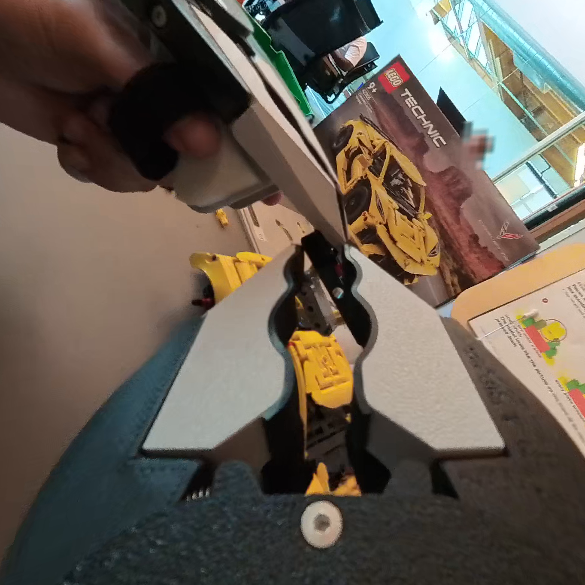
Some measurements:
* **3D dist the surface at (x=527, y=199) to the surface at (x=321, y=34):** 3334 mm
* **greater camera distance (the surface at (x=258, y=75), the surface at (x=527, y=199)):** The surface at (x=527, y=199)
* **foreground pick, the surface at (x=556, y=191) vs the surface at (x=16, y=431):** The surface at (x=16, y=431)
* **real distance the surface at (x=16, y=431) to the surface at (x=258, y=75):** 196 mm
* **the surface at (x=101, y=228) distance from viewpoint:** 274 mm
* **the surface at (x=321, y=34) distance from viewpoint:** 1606 mm
